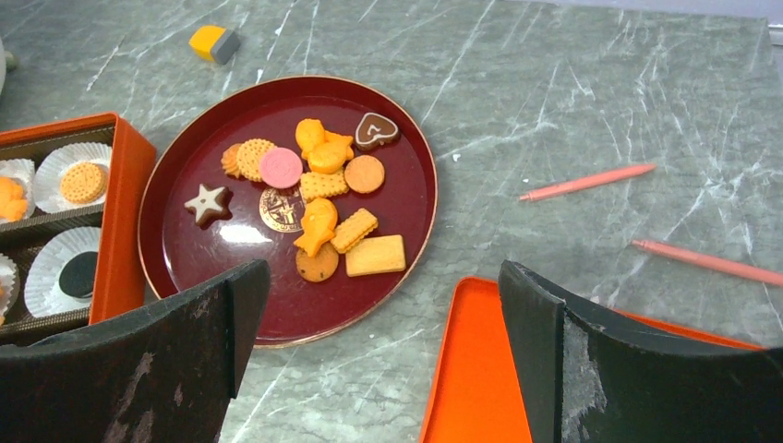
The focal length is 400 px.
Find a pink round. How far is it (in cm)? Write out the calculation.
Pixel: (281, 170)
Opposite edges: (259, 168), (302, 168)
Size in the image = 302 − 259 = 43 px
Real size ≈ 4.3 cm
Distance = focal length × real size ÷ size in the image = 400 × 4.3 ÷ 43 = 40.0 cm
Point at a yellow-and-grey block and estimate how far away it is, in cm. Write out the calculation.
Pixel: (213, 41)
Opposite edges: (191, 37), (237, 50)
Size in the image = √((237 − 191)² + (50 − 37)²) = 48 px
Real size ≈ 5.8 cm
Distance = focal length × real size ÷ size in the image = 400 × 5.8 ÷ 48 = 48.3 cm
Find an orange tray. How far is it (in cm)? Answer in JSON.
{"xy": [474, 405], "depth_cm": 32.9}
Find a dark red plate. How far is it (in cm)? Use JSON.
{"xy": [188, 253], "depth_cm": 40.5}
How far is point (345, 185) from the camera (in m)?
0.41
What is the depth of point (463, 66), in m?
0.48
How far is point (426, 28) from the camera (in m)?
0.51
